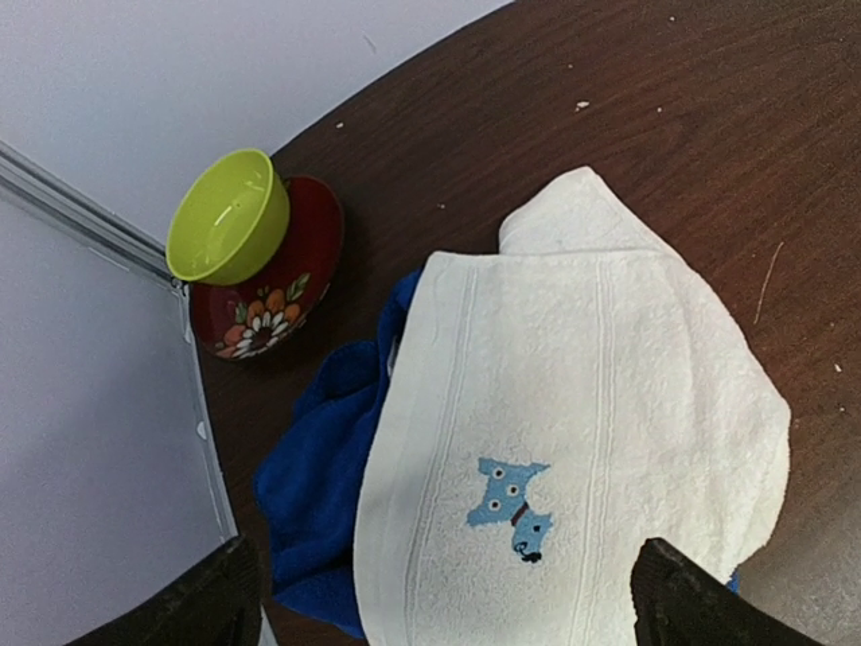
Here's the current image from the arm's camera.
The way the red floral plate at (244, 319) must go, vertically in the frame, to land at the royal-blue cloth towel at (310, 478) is down.
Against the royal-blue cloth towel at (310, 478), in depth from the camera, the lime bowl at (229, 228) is farther.
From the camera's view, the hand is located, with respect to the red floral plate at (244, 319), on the right.
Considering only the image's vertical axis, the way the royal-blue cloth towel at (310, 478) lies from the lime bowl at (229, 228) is down.
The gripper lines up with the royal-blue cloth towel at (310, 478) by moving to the left.
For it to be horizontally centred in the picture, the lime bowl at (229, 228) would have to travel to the right.
